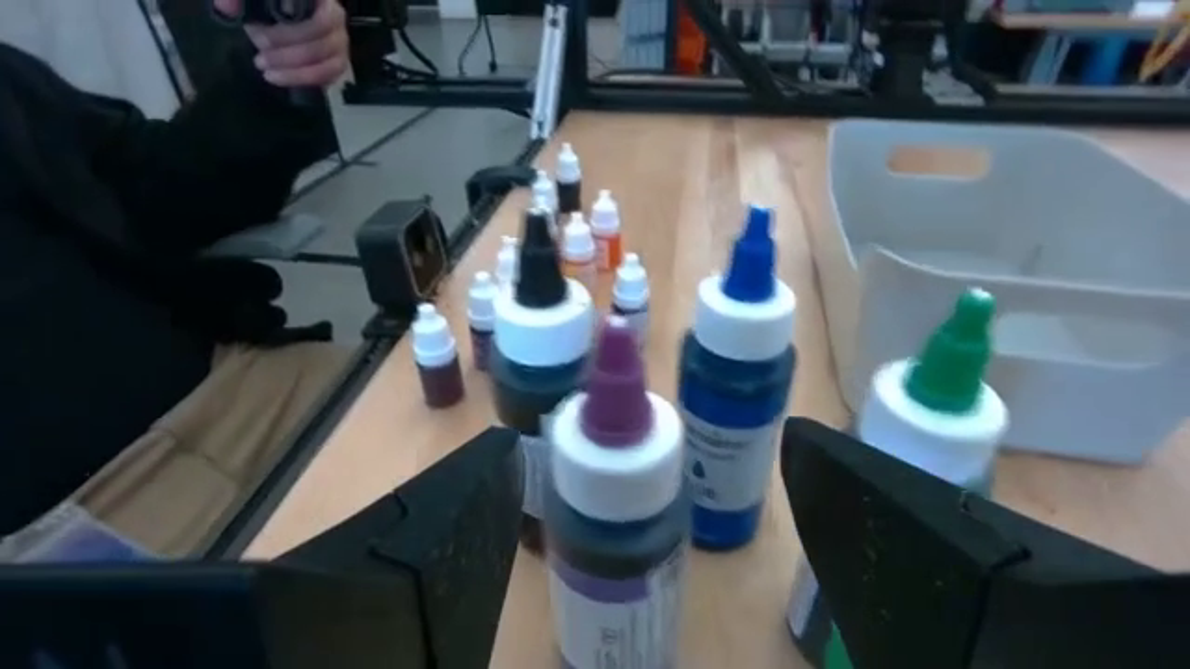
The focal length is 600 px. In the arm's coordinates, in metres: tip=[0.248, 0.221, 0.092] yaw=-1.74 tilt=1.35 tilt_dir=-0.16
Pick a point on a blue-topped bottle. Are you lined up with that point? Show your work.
Blue-topped bottle: at (737, 380)
Spot straight below the gripper: (654, 569)
Error right in the image ≈ 0.026 m
Error up in the image ≈ 0.053 m
Image right, in the arm's axes = (cos(yaw), sin(yaw)) = (cos(-1.74), sin(-1.74)) = (-0.168, -0.986)
Image up, in the arm's axes = (-sin(yaw), cos(yaw)) = (0.986, -0.168)
Move = error right × image right + error up × image up = 0.026 × (-0.168, -0.986) + 0.053 × (0.986, -0.168) = (0.048, -0.035) m
Goal = tip + move = (0.248, 0.221) + (0.048, -0.035) = (0.296, 0.186) m
Length of the move = √(0.048² + (-0.035)²) = 0.059 m
Lined up (within 0.02 m)? 0.059 ≥ 0.02, so no
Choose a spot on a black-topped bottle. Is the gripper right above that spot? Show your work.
Black-topped bottle: at (540, 335)
Spot straight below the gripper: (654, 569)
Error right in the image ≈ -0.028 m
Error up in the image ≈ 0.054 m
Image right, in the arm's axes = (cos(yaw), sin(yaw)) = (cos(-1.74), sin(-1.74)) = (-0.168, -0.986)
Image up, in the arm's axes = (-sin(yaw), cos(yaw)) = (0.986, -0.168)
Move = error right × image right + error up × image up = -0.028 × (-0.168, -0.986) + 0.054 × (0.986, -0.168) = (0.058, 0.019) m
Goal = tip + move = (0.248, 0.221) + (0.058, 0.019) = (0.306, 0.240) m
Length of the move = √(0.058² + 0.019²) = 0.061 m
Lined up (within 0.02 m)? 0.061 ≥ 0.02, so no
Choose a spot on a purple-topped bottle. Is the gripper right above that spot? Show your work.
Purple-topped bottle: at (610, 493)
Spot straight below the gripper: (654, 569)
Error right in the image ≈ -0.009 m
Error up in the image ≈ 0.004 m
Image right, in the arm's axes = (cos(yaw), sin(yaw)) = (cos(-1.74), sin(-1.74)) = (-0.168, -0.986)
Image up, in the arm's axes = (-sin(yaw), cos(yaw)) = (0.986, -0.168)
Move = error right × image right + error up × image up = -0.009 × (-0.168, -0.986) + 0.004 × (0.986, -0.168) = (0.005, 0.008) m
Goal = tip + move = (0.248, 0.221) + (0.005, 0.008) = (0.253, 0.229) m
Length of the move = √(0.005² + 0.008²) = 0.009 m
Lined up (within 0.02 m)? 0.009 < 0.02, so yes
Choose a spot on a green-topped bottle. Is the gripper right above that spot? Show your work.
Green-topped bottle: at (939, 413)
Spot straight below the gripper: (654, 569)
Error right in the image ≈ 0.060 m
Error up in the image ≈ 0.015 m
Image right, in the arm's axes = (cos(yaw), sin(yaw)) = (cos(-1.74), sin(-1.74)) = (-0.168, -0.986)
Image up, in the arm's axes = (-sin(yaw), cos(yaw)) = (0.986, -0.168)
Move = error right × image right + error up × image up = 0.060 × (-0.168, -0.986) + 0.015 × (0.986, -0.168) = (0.005, -0.062) m
Goal = tip + move = (0.248, 0.221) + (0.005, -0.062) = (0.253, 0.159) m
Length of the move = √(0.005² + (-0.062)²) = 0.062 m
Lined up (within 0.02 m)? 0.062 ≥ 0.02, so no
